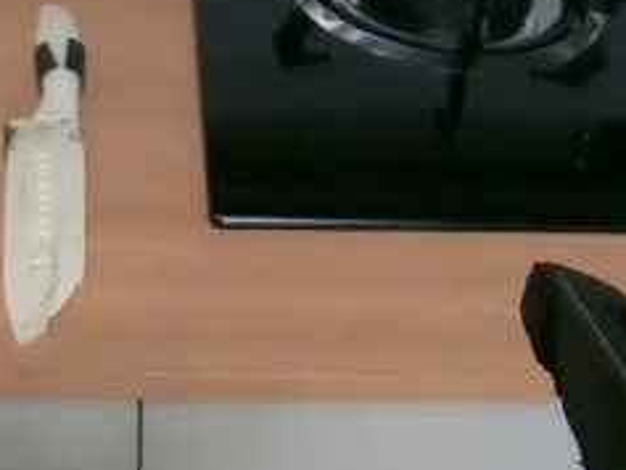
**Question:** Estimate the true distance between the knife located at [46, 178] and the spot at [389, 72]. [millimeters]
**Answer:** 236 mm

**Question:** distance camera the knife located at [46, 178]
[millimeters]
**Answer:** 443 mm

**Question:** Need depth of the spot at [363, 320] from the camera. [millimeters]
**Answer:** 430 mm

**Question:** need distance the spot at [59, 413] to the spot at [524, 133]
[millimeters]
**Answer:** 320 mm

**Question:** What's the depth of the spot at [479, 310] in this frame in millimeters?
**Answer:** 447 mm

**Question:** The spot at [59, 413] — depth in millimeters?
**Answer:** 401 mm

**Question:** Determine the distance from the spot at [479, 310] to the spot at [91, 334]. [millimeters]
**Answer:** 191 mm

